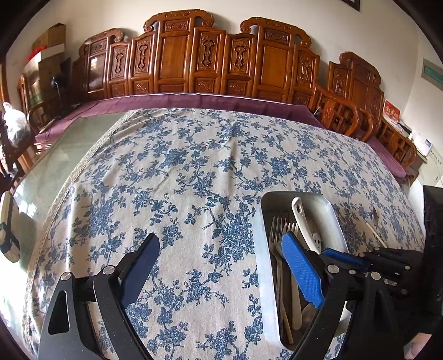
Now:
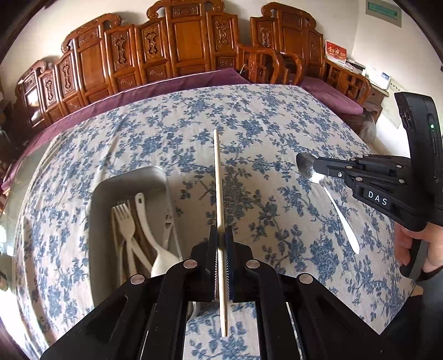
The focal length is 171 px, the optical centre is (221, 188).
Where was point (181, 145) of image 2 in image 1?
[308, 177]
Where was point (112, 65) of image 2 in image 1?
[195, 63]
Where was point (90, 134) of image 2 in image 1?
[191, 125]
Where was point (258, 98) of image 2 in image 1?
[347, 150]
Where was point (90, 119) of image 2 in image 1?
[185, 109]
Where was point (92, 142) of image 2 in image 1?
[197, 135]
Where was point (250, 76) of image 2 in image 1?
[323, 120]
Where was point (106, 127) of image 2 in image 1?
[212, 126]
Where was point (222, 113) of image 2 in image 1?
[328, 157]
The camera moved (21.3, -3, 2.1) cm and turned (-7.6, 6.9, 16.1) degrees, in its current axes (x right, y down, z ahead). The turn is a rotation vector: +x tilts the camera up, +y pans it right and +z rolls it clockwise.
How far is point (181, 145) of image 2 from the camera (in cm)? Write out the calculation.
In image 1: (308, 177)
Lens distortion: too large to triangulate
Depth ≈ 33.4 cm
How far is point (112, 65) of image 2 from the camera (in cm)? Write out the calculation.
In image 1: (195, 63)
Lens distortion: too large to triangulate
Depth ≈ 74.2 cm
